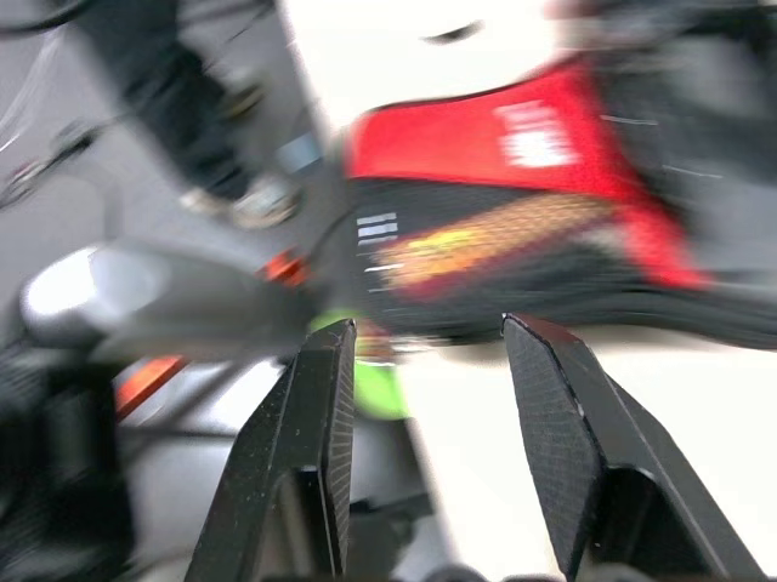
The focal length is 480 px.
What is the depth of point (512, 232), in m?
0.20
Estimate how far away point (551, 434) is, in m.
0.08
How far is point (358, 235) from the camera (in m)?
0.21
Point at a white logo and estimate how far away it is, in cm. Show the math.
Pixel: (536, 142)
Opposite edges: (500, 141), (565, 130)
Span in pixels = sqrt((565 - 500)**2 + (141 - 130)**2) = 66 px
True span ~ 2.9 cm
Depth = focal length * true span / span in pixels = 480 * 2.9 / 66 = 21.1 cm
